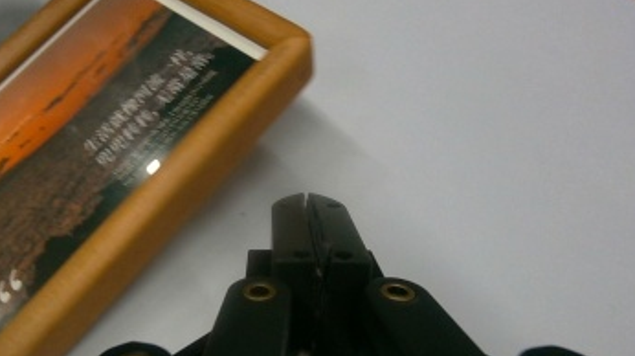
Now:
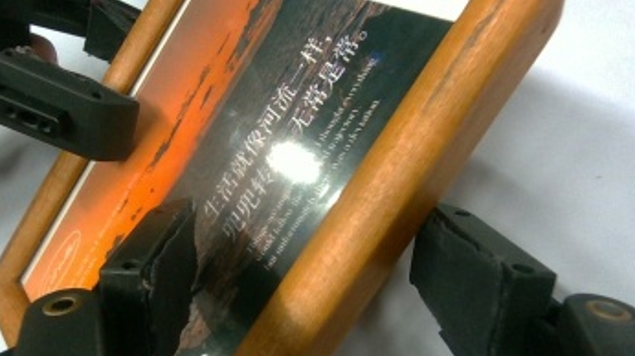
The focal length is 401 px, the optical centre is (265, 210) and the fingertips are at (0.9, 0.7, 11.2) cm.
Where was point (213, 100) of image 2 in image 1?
[104, 73]
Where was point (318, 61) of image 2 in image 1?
[181, 64]
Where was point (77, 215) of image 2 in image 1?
out of view
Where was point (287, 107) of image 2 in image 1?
[156, 88]
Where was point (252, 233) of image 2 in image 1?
[118, 163]
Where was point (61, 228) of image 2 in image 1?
out of view
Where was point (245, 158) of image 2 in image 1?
[121, 116]
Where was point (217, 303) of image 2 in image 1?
[84, 206]
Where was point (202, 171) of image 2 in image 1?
[87, 120]
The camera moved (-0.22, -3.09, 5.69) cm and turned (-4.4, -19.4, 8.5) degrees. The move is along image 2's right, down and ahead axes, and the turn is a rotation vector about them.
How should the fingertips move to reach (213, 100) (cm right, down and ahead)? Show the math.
Same point in image 1: (104, 73)
Lens distortion: small
Corrected for the turn = (104, 73) rotated by (4.4, 19.4, -8.5) degrees = (226, 65)
Shift in y = 65 − 100 = -35 px
Pixels from centre = 65 − 210 = -145 px
Depth = (focal length × move down − pixels from centre × move ahead) ÷ shift = (401 × (-3.09) − (-145) × 5.69) ÷ (-35) = (-1239.09 − (-825.05)) ÷ (-35) = -414.04 ÷ (-35) = 11.8 cm
Right of the camera = (x − centre x) × depth ÷ focal length = (213 − 265) × 11.8 ÷ 401 = -1.5 cm
Down from the camera = (y − centre y) × depth ÷ focal length = (100 − 210) × 11.8 ÷ 401 = -3.2 cm
Offset = (right, down, depth) − fingertips = (-1.5, -3.2, 11.8) − (0.9, 0.7, 11.2) = (-2.4, -3.9, 0.6) cm
Between the fingers? no
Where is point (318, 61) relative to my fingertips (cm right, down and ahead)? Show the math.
Same point in image 1: (181, 64)
Lens distortion: small
Corrected for the turn = (181, 64) rotated by (4.4, 19.4, -8.5) degrees = (294, 36)
Shift in y = 36 − 61 = -25 px
Pixels from centre = 36 − 210 = -174 px
Depth = (focal length × move down − pixels from centre × move ahead) ÷ shift = (401 × (-3.09) − (-174) × 5.69) ÷ (-25) = (-1239.09 − (-990.06)) ÷ (-25) = -249.03 ÷ (-25) = 10.0 cm
Right of the camera = (x − centre x) × depth ÷ focal length = (318 − 265) × 10.0 ÷ 401 = 1.3 cm
Down from the camera = (y − centre y) × depth ÷ focal length = (61 − 210) × 10.0 ÷ 401 = -3.7 cm
Offset = (right, down, depth) − fingertips = (1.3, -3.7, 10.0) − (0.9, 0.7, 11.2) = (0.4, -4.4, -1.2) cm
Between the fingers? no
